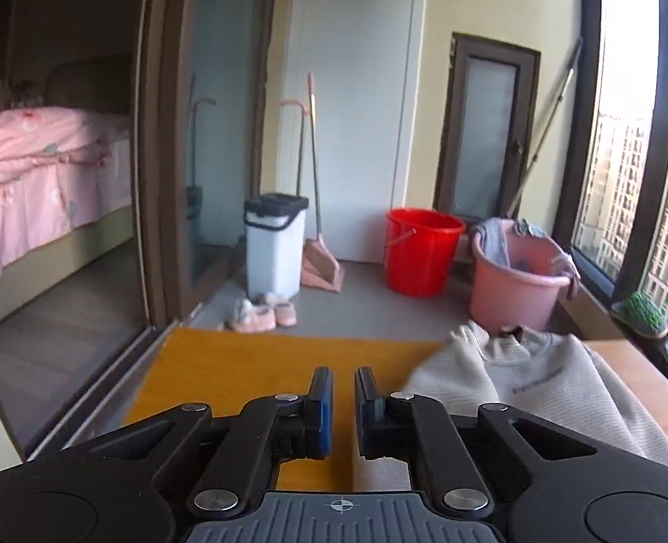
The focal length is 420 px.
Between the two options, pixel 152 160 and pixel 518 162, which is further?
pixel 518 162

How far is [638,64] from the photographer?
1.23 meters

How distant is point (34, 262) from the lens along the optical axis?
125.2 centimetres

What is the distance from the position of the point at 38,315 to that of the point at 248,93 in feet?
4.21

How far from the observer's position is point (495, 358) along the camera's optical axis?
1.359 ft

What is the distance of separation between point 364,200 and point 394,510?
1946 millimetres

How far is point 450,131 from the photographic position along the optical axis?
1.84 m

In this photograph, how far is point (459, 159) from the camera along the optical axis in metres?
1.90

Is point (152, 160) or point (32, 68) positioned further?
point (32, 68)

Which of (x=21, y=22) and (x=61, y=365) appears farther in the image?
(x=21, y=22)

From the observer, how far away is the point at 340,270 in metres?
1.96

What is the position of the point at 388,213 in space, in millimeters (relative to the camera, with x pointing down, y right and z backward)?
(-253, 236, -1825)

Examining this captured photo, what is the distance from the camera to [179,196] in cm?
116.8

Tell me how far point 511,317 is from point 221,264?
1.13 metres

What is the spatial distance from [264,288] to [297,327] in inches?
8.78

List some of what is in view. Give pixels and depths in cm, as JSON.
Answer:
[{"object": "yellow wooden table", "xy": [237, 371], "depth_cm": 38.8}, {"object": "pink basin", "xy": [520, 275], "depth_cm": 138.8}, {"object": "pink dustpan", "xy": [320, 263], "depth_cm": 181.7}, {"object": "white bin", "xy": [275, 241], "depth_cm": 149.1}, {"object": "red bucket", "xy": [421, 249], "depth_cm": 170.7}, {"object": "pale striped knit garment", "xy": [537, 388], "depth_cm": 34.8}]

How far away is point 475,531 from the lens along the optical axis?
0.173 ft

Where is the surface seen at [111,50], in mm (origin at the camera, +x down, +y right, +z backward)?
(-1582, -1601, -2431)
